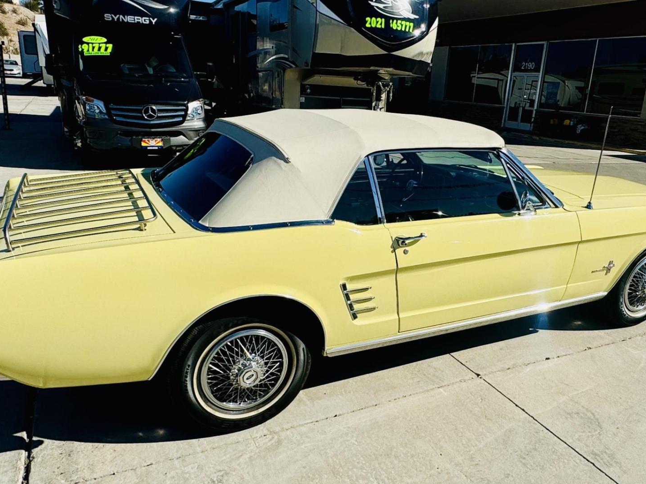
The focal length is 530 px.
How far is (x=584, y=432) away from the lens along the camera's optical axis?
9.34ft

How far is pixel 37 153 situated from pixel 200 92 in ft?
11.7

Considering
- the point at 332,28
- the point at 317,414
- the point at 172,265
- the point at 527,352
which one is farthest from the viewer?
the point at 332,28

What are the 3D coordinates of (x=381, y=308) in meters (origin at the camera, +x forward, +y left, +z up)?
(2.93, -0.32, -0.37)

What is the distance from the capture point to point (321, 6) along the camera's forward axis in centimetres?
860

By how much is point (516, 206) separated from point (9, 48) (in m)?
62.7

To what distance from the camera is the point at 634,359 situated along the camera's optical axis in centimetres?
361

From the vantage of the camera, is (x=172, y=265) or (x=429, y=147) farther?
(x=429, y=147)

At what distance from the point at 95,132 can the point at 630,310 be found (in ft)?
24.7

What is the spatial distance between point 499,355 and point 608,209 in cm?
127

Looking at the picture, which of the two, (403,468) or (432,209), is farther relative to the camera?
(432,209)

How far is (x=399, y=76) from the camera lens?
983 cm

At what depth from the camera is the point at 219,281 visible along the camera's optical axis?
2.48m

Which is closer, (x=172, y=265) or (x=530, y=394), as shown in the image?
(x=172, y=265)

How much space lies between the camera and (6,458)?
8.19 feet

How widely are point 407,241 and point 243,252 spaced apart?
0.92 metres

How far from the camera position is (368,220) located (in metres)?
2.93

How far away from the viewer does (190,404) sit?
261cm

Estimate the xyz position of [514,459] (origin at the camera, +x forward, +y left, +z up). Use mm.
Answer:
(2629, -958, -1088)

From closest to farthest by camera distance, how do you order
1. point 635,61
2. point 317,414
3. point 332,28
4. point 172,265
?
1. point 172,265
2. point 317,414
3. point 332,28
4. point 635,61

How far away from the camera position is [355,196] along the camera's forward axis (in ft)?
9.59

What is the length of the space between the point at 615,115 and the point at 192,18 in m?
13.6

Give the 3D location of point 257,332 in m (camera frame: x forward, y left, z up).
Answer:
(2.67, 0.32, -0.45)
